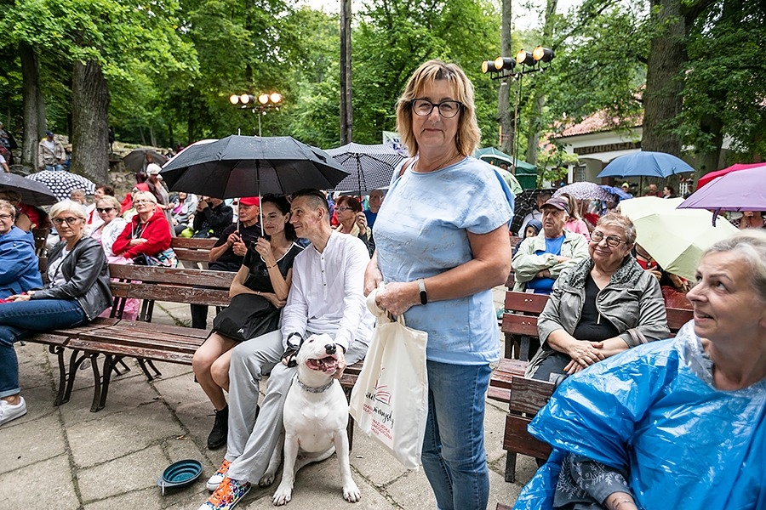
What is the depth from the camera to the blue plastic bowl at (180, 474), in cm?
265.8
